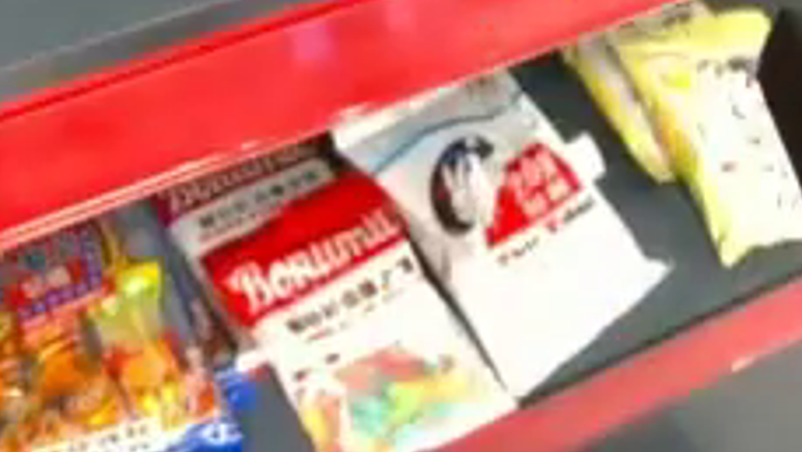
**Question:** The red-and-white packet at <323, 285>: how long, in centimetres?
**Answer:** About 16.5 centimetres

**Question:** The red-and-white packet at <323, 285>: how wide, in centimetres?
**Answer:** About 10.9 centimetres

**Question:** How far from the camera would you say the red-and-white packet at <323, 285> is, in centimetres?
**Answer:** About 69.0 centimetres

